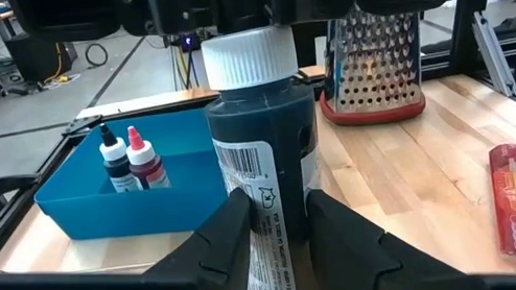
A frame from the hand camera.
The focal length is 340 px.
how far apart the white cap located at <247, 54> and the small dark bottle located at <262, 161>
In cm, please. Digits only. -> 3.0
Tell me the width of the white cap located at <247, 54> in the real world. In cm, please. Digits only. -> 1.5
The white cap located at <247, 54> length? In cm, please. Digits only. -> 2.6
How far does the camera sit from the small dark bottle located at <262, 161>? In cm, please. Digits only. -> 9.5
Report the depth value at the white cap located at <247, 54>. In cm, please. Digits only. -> 9.2
